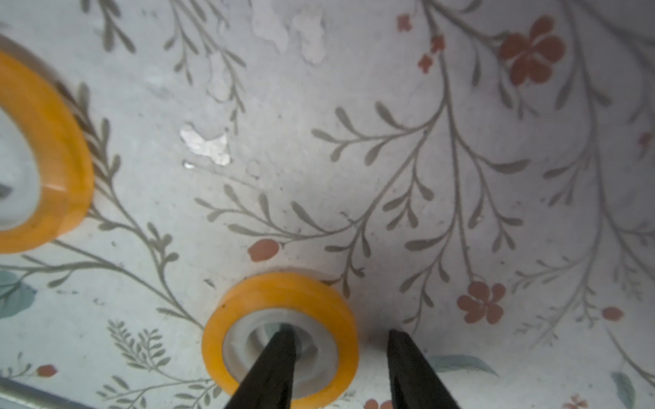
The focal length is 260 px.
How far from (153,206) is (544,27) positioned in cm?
12.0

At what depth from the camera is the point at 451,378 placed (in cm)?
10.4

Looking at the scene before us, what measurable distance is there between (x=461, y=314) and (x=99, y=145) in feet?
0.424

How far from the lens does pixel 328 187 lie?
79 millimetres

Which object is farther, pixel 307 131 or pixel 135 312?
pixel 135 312

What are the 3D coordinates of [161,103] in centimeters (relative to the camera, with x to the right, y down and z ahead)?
(-4.6, -2.6, 7.4)

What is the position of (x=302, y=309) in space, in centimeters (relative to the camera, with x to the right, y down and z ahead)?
(-0.8, 3.2, 8.5)

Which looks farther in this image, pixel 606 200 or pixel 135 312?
pixel 135 312

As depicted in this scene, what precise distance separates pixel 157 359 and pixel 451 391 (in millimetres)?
121

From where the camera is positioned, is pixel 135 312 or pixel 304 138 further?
pixel 135 312

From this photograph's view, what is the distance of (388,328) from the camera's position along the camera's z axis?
97 mm

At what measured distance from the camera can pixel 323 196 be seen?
0.080m

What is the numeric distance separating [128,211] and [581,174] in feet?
0.464

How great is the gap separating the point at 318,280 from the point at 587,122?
9.3 centimetres

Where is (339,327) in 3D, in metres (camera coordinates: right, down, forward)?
(0.004, 0.039, 0.087)

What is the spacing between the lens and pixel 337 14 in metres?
0.064

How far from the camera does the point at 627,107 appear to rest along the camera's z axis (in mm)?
67

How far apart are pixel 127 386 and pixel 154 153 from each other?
0.096 m

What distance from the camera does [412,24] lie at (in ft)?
0.210

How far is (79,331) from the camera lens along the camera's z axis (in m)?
0.102

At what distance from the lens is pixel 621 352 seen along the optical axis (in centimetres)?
9.6
